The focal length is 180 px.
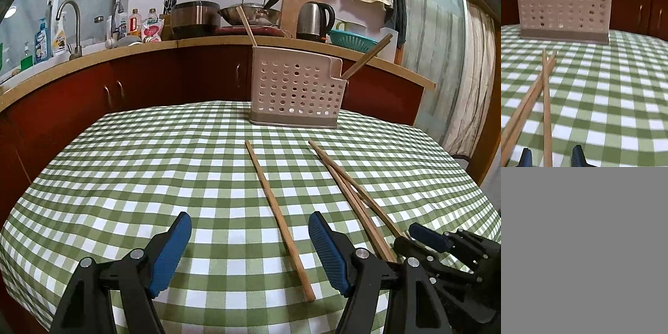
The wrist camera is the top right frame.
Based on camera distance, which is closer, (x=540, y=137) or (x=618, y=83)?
(x=540, y=137)

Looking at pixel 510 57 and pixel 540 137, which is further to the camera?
pixel 510 57

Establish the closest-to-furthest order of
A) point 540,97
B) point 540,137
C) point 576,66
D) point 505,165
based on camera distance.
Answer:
point 505,165, point 540,137, point 540,97, point 576,66

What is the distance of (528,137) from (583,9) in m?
0.259

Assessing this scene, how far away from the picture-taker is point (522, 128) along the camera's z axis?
0.145 m

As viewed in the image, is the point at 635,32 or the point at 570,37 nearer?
the point at 570,37

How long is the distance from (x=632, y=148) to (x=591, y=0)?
265mm

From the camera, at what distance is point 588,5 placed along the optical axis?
1.028 feet

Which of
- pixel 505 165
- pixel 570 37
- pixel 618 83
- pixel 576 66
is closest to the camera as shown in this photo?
pixel 505 165

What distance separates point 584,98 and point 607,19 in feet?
0.660

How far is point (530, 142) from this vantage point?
0.135 m

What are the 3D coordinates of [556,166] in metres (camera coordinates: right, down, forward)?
(-0.019, 0.059, 0.119)

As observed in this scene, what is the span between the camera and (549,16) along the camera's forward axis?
1.084 feet

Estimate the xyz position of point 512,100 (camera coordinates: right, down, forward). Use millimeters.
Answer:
(-75, 17, 180)

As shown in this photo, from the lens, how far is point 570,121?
0.160 meters

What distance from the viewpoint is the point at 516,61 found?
26.5 centimetres

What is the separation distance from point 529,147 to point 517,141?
1.3 cm

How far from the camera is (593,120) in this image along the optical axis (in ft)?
0.540

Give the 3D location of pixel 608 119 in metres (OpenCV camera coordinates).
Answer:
(0.023, 0.033, 0.168)

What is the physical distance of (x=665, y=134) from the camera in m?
0.155

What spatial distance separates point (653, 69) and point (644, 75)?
3.5cm

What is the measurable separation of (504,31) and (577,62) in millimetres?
264

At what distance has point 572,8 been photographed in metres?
0.317
